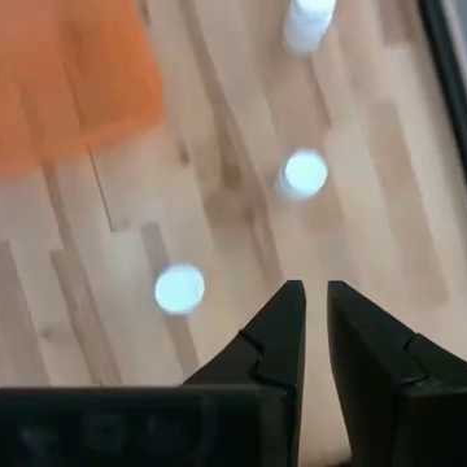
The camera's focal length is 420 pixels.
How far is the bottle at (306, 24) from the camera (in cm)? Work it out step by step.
Actual span ~ 3.6 cm
Edges: (287, 20), (326, 29)
Apparent span = sqrt((326 - 287)**2 + (29 - 20)**2) = 40 px
Depth = focal length * actual span / apparent span = 420 * 3.6 / 40 = 37.8 cm
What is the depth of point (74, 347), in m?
0.383
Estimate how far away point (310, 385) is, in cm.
41.8
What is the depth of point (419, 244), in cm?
43.9
